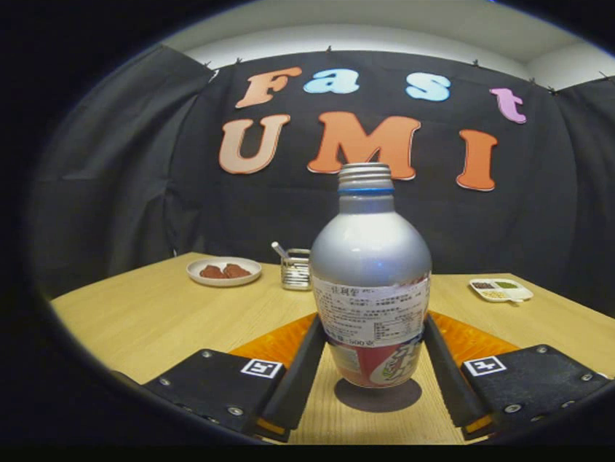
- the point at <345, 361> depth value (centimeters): 12.1
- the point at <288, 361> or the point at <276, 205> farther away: point at <276, 205>
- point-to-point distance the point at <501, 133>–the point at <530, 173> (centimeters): 18.2
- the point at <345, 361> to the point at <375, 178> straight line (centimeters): 11.8
